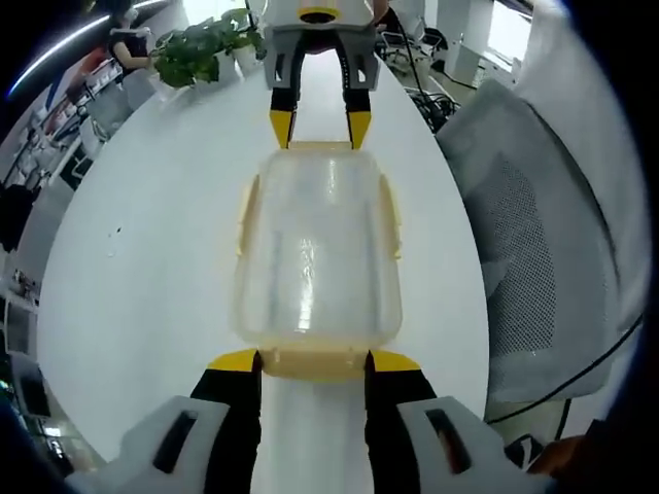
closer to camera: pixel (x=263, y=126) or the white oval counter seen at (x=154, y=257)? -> white oval counter seen at (x=154, y=257)
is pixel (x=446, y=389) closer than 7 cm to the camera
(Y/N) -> N
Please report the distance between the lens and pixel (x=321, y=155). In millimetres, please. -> 199
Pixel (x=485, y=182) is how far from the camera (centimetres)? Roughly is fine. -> 26
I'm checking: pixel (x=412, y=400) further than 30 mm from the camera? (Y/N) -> Y
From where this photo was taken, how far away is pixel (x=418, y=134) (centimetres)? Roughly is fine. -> 32
